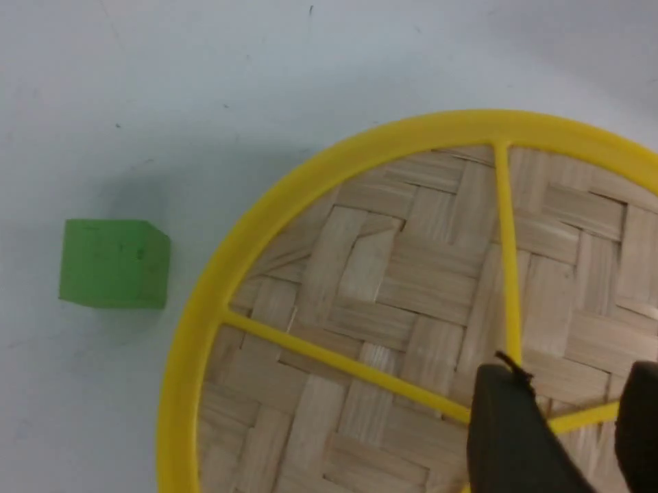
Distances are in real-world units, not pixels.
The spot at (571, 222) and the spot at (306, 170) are 0.093m apart.
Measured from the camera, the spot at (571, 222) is 0.207m away.
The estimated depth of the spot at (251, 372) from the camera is 0.206m.
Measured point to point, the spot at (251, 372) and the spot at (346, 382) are 0.033m apart.
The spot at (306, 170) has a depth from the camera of 0.225m.
